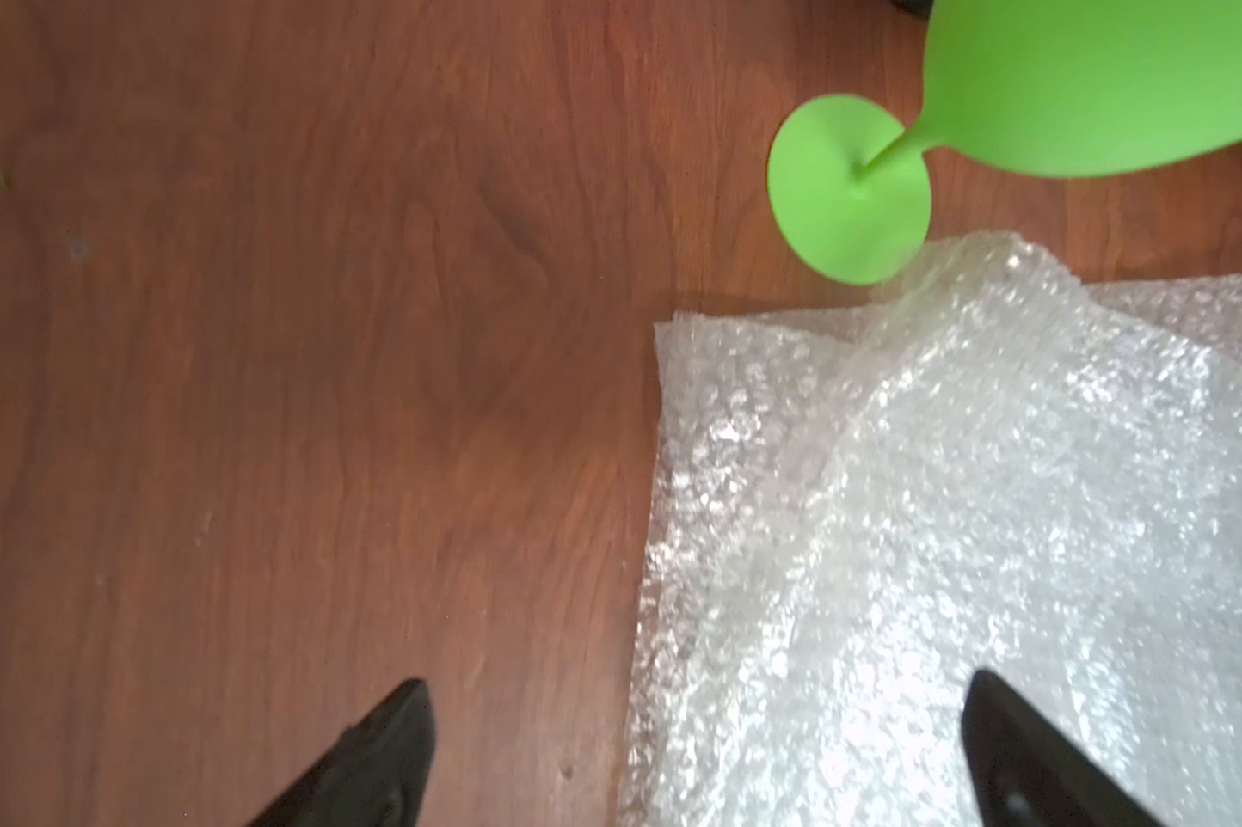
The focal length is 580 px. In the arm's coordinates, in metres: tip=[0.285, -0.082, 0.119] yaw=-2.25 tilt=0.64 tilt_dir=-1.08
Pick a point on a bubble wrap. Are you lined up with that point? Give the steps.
Bubble wrap: pixel (1011, 470)
Spot straight below the gripper: (621, 554)
Offset right in the image ~ 0.158 m
Offset up in the image ~ 0.022 m
Image right, in the arm's axes = (cos(yaw), sin(yaw)) = (cos(-2.25), sin(-2.25)) = (-0.628, -0.778)
Image up, in the arm's axes = (-sin(yaw), cos(yaw)) = (0.778, -0.628)
Move = offset right * image right + offset up * image up = 0.158 * (-0.628, -0.778) + 0.022 * (0.778, -0.628) = (-0.082, -0.137) m
Target = tip + move = (0.285, -0.082) + (-0.082, -0.137) = (0.203, -0.219) m
Length of the move = sqrt((-0.082)**2 + (-0.137)**2) = 0.160 m
Lined up (within 0.02 m)? 0.160 >= 0.02, so no
